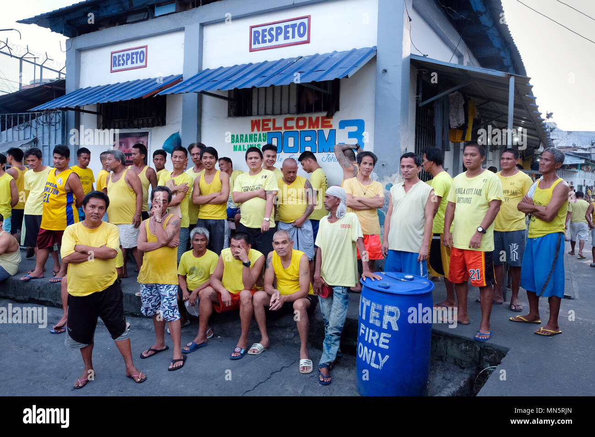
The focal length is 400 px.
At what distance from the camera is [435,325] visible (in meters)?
4.22

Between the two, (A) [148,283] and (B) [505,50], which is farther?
(B) [505,50]

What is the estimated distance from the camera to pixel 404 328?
10.4 feet

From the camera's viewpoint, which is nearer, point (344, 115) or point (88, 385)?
point (88, 385)

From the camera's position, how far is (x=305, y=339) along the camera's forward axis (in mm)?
4105

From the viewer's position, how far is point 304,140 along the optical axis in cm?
658

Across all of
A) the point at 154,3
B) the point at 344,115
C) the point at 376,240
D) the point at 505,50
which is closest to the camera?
the point at 376,240

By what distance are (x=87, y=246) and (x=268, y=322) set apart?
7.41 feet

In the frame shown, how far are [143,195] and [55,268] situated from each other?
6.03ft

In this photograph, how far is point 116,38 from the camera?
29.1 feet

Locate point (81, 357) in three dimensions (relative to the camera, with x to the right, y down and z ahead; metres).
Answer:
(-2.45, 1.57, 4.52)

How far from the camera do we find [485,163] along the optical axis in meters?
11.8

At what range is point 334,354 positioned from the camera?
154 inches

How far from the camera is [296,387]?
12.3 feet

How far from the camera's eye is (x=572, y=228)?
10828 millimetres

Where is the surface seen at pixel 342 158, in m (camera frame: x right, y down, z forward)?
(0.64, -0.87, 5.76)

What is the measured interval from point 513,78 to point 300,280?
369cm

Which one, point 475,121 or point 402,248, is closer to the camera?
point 402,248

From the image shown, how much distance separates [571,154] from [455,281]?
28001mm

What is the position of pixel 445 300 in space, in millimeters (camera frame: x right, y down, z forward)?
(1895, 1049, 5117)

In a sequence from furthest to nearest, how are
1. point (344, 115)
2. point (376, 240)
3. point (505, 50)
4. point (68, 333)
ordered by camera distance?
point (505, 50) > point (344, 115) > point (376, 240) > point (68, 333)

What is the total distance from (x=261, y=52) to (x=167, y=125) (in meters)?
2.51

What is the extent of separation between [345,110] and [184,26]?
4052 mm
